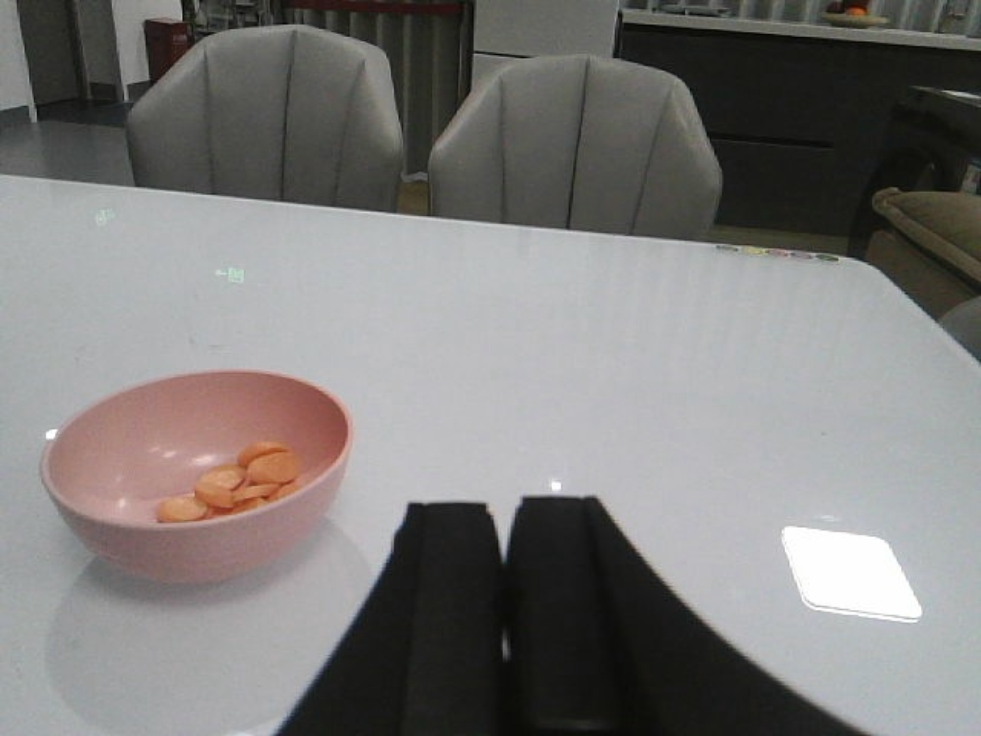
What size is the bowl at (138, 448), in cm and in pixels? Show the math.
Physical size ≈ 12.3 cm
Edge pixels: (42, 476), (342, 476)
Size in the image = 342 − 42 = 300 px
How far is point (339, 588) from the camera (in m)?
0.36
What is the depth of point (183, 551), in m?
0.30
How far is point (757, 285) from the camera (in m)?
0.79
